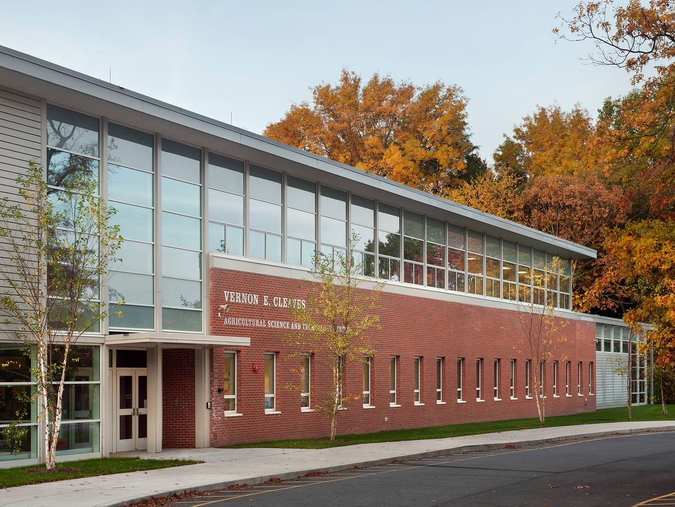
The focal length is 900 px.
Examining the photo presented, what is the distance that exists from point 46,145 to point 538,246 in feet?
97.2

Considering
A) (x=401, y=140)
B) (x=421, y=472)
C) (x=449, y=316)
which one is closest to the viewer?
(x=421, y=472)

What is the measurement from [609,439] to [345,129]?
103 feet

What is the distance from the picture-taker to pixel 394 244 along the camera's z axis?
108ft

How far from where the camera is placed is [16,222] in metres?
18.2

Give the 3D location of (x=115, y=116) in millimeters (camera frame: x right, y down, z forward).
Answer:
(-5219, -3217, 21117)

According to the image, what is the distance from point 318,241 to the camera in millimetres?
28559

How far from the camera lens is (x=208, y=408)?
76.8 feet

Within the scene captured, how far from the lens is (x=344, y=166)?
28424 mm

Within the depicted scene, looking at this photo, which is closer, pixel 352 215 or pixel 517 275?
pixel 352 215

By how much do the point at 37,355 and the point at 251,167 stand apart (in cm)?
985

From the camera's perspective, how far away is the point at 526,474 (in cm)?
1812

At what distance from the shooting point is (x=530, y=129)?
220 ft

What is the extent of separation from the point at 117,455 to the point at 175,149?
784cm

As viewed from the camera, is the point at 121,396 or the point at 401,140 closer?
the point at 121,396

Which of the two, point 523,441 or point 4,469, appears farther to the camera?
point 523,441

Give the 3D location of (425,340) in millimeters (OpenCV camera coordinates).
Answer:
(3324, 3289, 33932)

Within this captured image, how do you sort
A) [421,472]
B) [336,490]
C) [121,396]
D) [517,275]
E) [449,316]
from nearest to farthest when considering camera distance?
[336,490]
[421,472]
[121,396]
[449,316]
[517,275]

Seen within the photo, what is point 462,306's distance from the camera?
121 feet

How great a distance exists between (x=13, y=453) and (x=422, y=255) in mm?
19644

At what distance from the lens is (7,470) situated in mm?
17358

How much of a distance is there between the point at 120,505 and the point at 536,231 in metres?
31.6

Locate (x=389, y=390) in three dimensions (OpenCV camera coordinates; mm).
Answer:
(1822, 4823, 31734)
